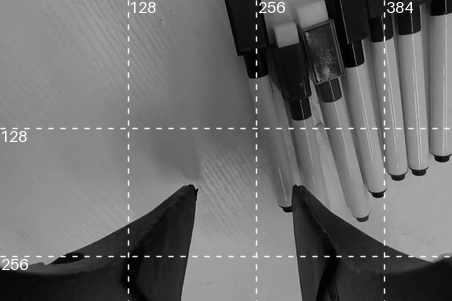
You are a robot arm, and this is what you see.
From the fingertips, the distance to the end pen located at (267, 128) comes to 3 centimeters.
